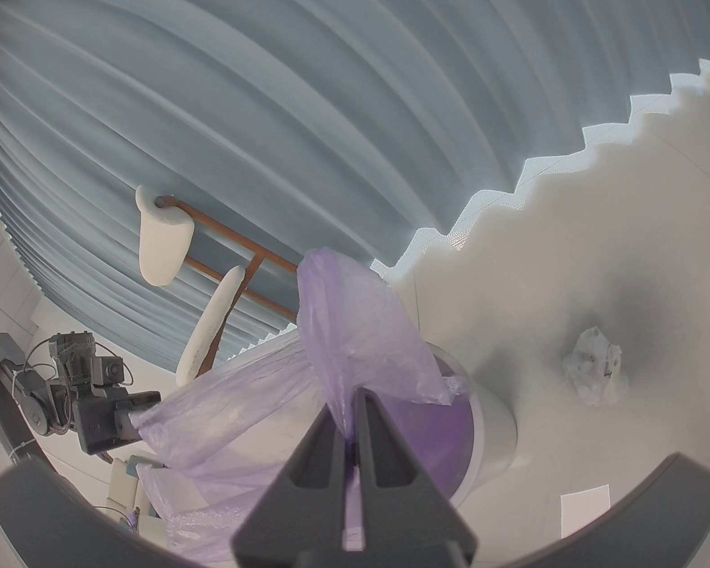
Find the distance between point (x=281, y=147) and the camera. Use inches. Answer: The range from the camera to point (x=281, y=147) is 20.2 inches.
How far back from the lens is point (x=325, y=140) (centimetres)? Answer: In camera coordinates, point (x=325, y=140) has a depth of 54.4 centimetres.
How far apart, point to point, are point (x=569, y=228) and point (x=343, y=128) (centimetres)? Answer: Point (x=569, y=228) and point (x=343, y=128) are 54.0 centimetres apart.
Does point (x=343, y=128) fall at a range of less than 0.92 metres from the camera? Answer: Yes
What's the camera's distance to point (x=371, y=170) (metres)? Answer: Measured from the camera, point (x=371, y=170) is 0.580 metres away.
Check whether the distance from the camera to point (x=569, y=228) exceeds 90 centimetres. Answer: No
